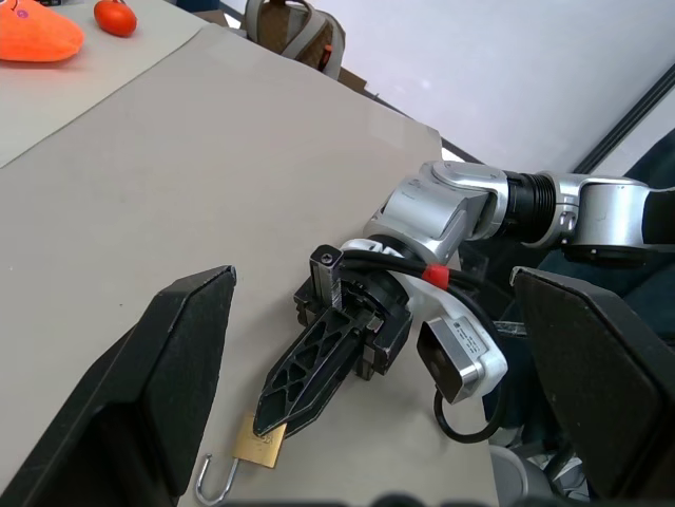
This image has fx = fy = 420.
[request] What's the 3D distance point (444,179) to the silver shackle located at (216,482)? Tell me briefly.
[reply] Point (444,179) and the silver shackle located at (216,482) are 9.2 inches apart.
